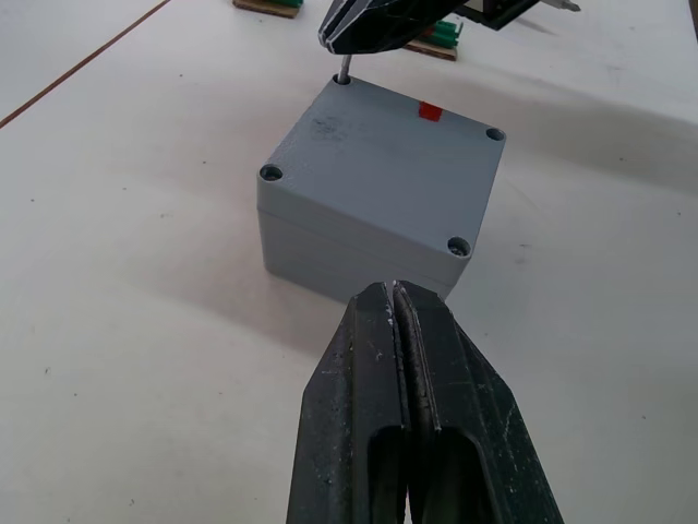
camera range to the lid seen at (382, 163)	5.9 inches
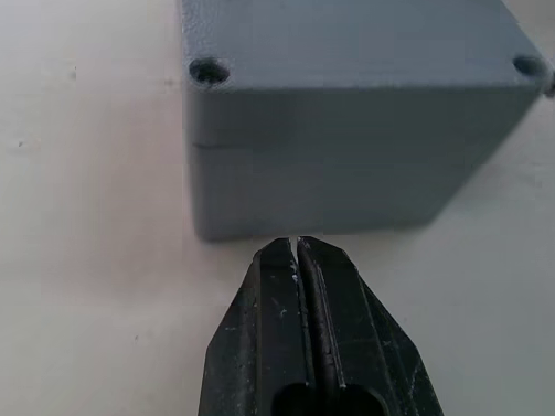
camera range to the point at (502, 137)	4.0 inches
